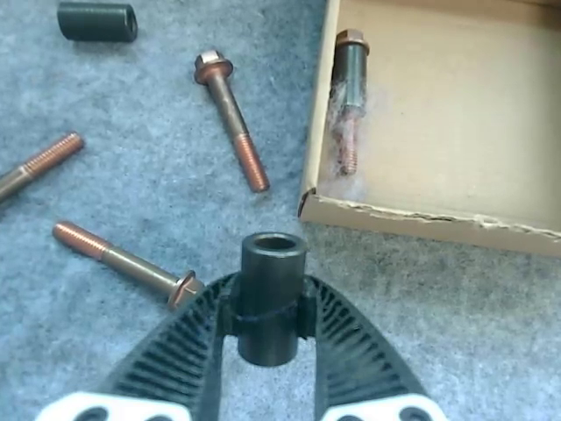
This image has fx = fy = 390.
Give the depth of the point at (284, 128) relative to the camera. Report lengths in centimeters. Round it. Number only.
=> 21
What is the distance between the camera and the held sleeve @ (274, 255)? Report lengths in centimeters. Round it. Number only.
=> 11
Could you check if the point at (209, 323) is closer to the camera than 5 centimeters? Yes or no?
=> no
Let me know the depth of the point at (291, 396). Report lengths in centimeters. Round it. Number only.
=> 18
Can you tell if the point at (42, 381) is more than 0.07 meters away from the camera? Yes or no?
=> yes
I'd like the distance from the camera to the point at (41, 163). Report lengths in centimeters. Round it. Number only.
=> 19
